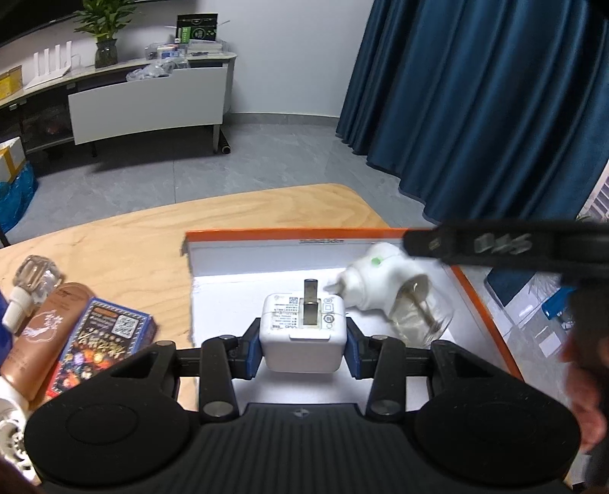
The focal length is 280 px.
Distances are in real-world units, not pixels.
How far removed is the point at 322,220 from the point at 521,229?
0.25m

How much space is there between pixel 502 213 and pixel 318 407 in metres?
1.06

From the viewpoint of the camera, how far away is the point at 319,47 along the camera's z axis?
1.23 meters

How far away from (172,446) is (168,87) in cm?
106.5

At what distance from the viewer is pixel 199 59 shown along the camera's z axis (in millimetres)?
820

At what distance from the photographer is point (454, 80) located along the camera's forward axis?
82.4 centimetres

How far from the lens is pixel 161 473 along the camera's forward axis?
36mm

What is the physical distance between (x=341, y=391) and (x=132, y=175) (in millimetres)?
1136

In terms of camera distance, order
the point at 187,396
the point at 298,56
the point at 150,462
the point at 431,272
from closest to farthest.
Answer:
the point at 150,462, the point at 187,396, the point at 431,272, the point at 298,56

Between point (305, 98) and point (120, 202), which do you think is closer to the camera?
point (120, 202)

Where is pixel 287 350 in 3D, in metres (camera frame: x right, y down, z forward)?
(-0.007, 0.041, 0.122)

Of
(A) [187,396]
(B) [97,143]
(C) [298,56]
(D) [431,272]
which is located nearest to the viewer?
(A) [187,396]

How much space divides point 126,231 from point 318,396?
239 mm

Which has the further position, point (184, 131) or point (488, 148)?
point (184, 131)

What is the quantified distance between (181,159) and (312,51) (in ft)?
3.00

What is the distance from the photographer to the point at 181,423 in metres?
0.05

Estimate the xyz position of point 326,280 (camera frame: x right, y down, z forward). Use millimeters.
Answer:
(20, 18, 249)

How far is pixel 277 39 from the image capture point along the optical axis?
1.13 metres

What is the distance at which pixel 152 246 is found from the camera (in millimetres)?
244

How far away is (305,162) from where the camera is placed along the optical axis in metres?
1.26

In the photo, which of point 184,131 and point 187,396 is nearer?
point 187,396

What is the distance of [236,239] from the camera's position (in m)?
0.21

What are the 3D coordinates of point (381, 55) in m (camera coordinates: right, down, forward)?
(0.379, -0.985, 1.071)
